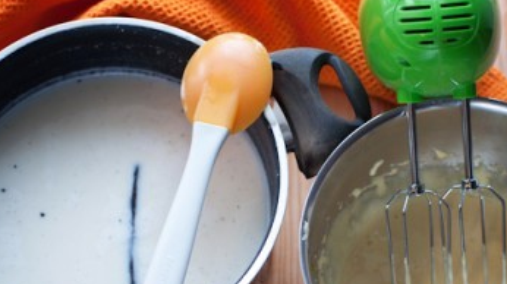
Along the camera's viewing axis, the white cream in pan is 87 centimeters out.
Measured in 3D, the distance from the black pan handle at <312, 106> to the white cream in pan at <97, 205> is 15 centimeters.
